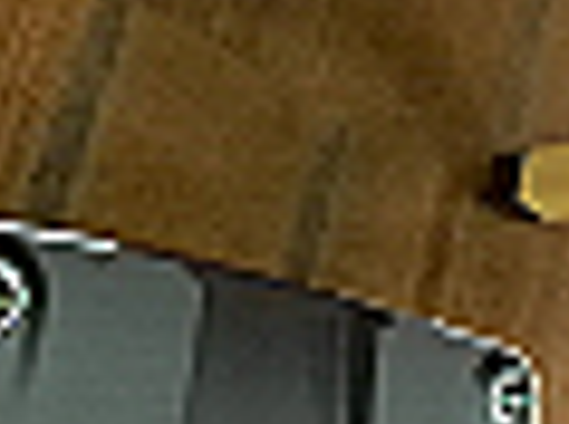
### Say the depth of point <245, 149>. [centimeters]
107.0 cm

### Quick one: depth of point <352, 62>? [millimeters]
1156 mm

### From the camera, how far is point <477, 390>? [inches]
34.5 in

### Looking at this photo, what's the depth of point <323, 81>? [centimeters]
113.1 cm

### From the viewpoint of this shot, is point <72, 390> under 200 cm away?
Yes

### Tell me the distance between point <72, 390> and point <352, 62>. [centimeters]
64.7 cm

